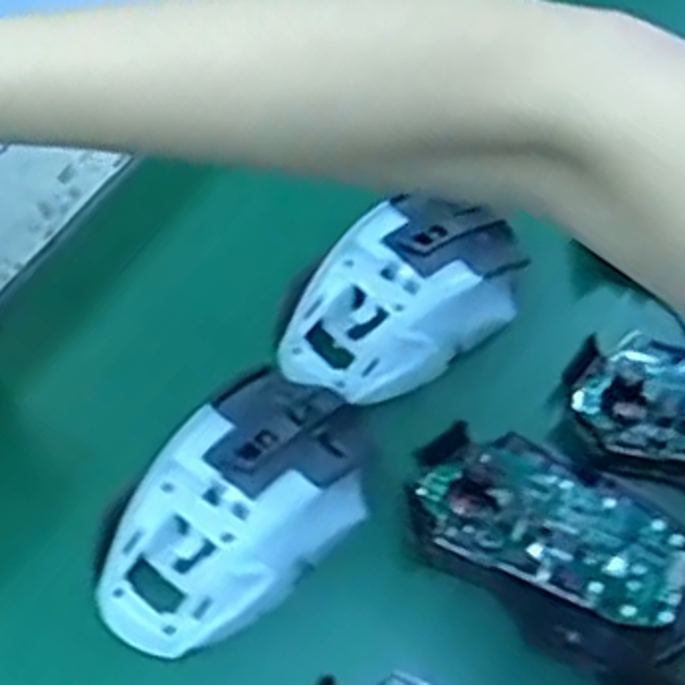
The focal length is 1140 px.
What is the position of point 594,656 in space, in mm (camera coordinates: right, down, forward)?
(89, 111, 401)

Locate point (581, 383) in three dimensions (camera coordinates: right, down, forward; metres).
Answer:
(0.096, 0.017, 0.462)

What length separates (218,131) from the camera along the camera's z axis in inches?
12.27

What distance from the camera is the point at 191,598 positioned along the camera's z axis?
1.287 feet

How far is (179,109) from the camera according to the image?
1.007ft

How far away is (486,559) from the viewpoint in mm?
413

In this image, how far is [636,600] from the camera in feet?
1.345

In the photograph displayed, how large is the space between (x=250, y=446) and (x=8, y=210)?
17.3 cm

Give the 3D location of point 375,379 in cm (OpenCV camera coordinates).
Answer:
(1.3, 1.5, 44.8)

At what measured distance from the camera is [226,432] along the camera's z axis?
1.328 ft

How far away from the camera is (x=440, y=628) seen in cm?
48.4

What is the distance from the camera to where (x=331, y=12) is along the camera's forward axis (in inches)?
12.16

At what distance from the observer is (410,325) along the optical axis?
44.7 cm
